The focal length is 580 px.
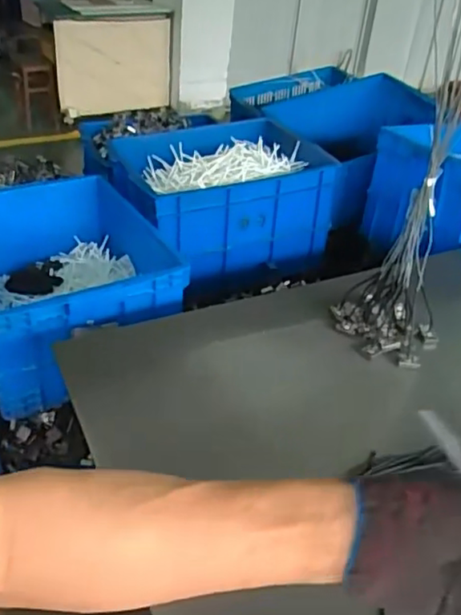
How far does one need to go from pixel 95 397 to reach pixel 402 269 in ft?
1.796

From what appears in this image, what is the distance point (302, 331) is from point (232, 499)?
2.311 ft

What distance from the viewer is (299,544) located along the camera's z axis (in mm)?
380

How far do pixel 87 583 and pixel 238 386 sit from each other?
0.621 metres

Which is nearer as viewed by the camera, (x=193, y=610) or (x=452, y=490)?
(x=452, y=490)

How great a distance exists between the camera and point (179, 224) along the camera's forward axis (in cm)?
142.8

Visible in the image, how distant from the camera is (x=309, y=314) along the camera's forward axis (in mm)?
1111

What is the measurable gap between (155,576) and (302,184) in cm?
120.5

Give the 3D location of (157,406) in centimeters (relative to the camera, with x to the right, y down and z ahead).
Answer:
(-12.4, 16.5, 99.8)

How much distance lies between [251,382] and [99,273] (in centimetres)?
63.2

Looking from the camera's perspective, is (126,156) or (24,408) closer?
(24,408)

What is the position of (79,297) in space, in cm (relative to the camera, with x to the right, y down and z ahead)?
(-28.0, -2.0, 107.8)

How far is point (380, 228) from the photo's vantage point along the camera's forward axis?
5.329 feet

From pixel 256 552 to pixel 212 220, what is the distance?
3.642ft

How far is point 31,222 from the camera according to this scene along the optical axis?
4.890 ft

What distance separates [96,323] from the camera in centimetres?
114.3

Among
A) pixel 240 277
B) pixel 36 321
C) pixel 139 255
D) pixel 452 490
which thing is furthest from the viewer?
pixel 240 277

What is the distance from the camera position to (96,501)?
0.392m

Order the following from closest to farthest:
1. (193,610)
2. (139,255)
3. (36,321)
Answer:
(193,610) → (36,321) → (139,255)

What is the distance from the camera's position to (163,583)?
0.395 m

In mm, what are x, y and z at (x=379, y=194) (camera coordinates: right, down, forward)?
(394, -302, 1540)

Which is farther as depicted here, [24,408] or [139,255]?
[139,255]

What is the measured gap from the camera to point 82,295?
1074 millimetres
